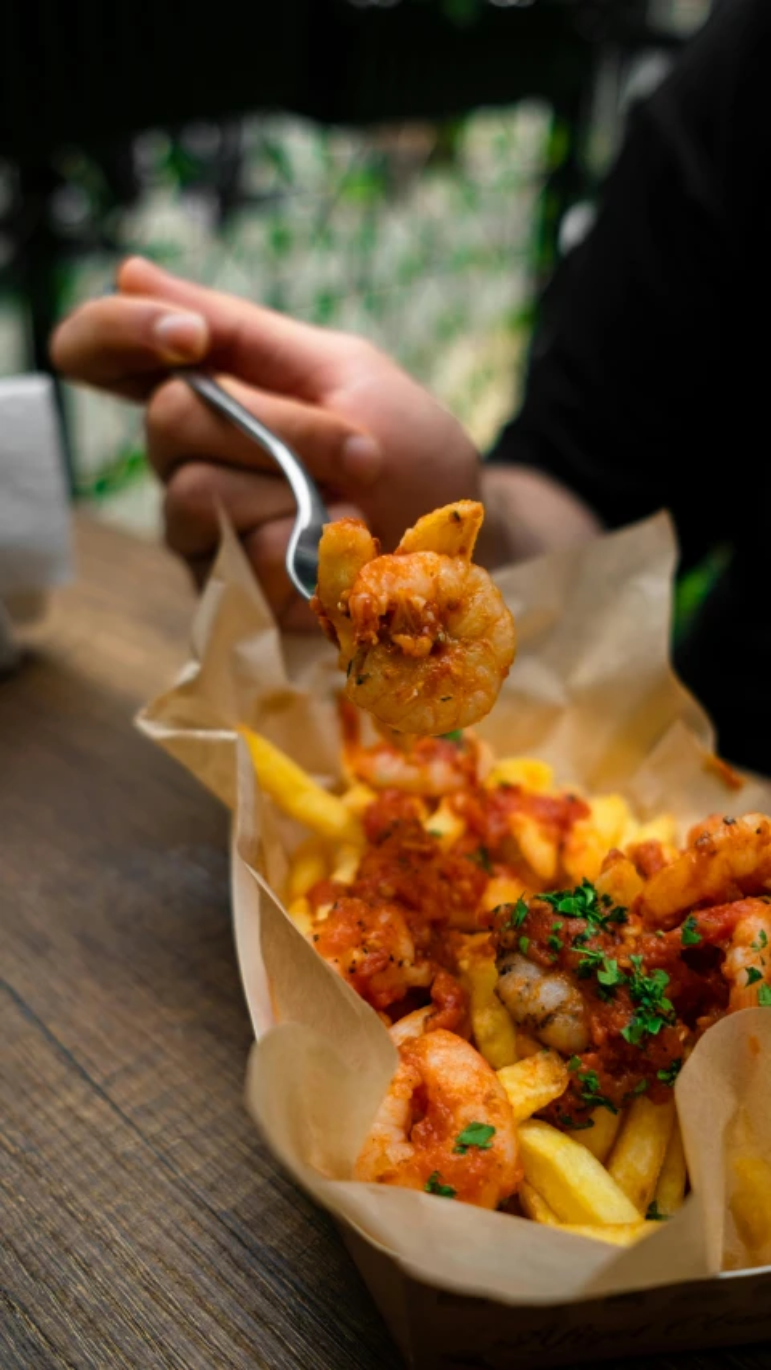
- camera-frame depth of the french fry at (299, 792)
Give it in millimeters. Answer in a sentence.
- Along the camera's viewing axis, the french fry at (299, 792) is 396 millimeters out.
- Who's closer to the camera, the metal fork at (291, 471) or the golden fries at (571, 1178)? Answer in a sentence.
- Of the metal fork at (291, 471) and the golden fries at (571, 1178), the one in front from the camera's view is the golden fries.
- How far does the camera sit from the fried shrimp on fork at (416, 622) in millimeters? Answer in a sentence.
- The scene depth at the fried shrimp on fork at (416, 622) is 324 millimeters.
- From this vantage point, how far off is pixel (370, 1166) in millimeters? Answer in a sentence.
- Along the camera's viewing axis, pixel (370, 1166) is 308 millimeters out.
